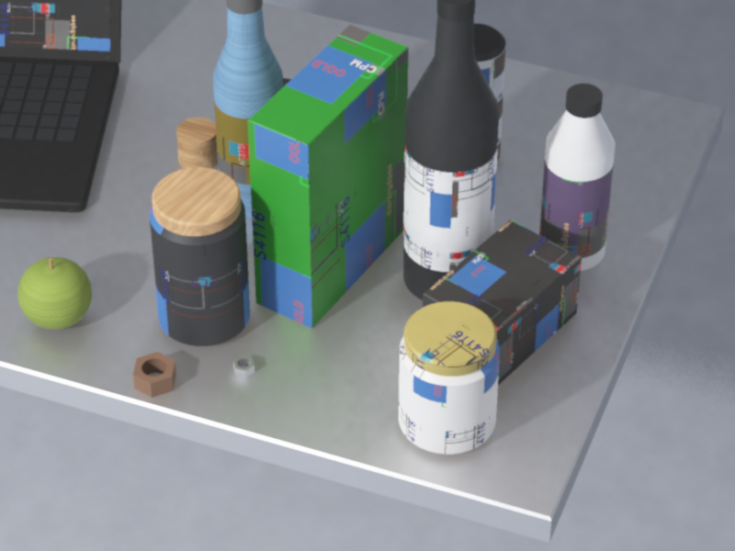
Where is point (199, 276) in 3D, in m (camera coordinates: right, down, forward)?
(-0.136, 0.001, 1.865)

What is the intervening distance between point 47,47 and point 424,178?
49.2 centimetres

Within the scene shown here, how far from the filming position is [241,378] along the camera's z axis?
1.90 meters

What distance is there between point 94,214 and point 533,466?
0.48 m

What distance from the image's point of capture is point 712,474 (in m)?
2.75

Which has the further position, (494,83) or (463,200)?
(494,83)

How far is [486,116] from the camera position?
1.84 m

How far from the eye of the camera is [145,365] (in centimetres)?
189.3

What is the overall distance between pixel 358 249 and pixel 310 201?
13.0 centimetres

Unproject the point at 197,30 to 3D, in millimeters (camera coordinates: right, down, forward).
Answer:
(-165, -239, 2245)

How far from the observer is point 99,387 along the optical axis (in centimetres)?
189.2

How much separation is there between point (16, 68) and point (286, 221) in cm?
43.3

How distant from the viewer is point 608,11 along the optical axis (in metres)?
3.42

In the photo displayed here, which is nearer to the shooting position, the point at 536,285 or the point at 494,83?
the point at 536,285

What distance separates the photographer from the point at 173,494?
272.8 cm

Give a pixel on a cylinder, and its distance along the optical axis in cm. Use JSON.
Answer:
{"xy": [197, 143], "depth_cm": 206.8}

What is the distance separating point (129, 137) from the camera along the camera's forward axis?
83.74 inches

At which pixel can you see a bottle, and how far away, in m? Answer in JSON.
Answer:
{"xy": [448, 154], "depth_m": 1.848}

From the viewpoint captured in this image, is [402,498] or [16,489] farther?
[16,489]
